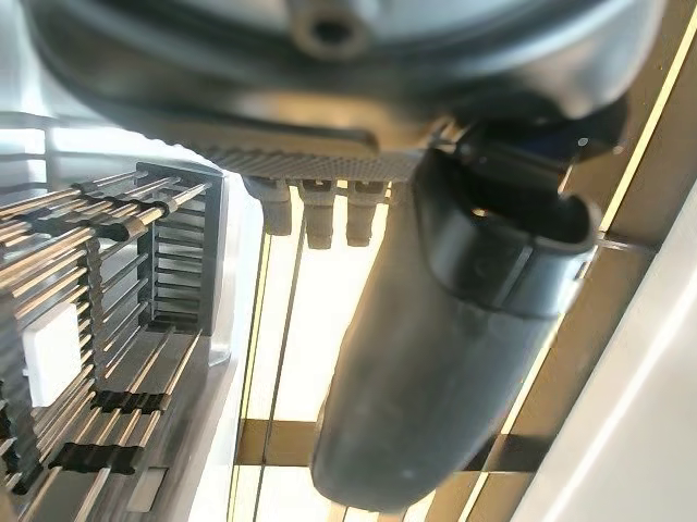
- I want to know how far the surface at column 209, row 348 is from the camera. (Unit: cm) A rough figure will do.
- It's 47 centimetres away.
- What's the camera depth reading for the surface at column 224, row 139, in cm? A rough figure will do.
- Approximately 6 centimetres.
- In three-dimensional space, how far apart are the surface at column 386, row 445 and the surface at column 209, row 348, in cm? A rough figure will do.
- Just about 46 centimetres.
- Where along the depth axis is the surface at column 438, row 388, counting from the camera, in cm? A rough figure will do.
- It's roughly 6 centimetres from the lens.
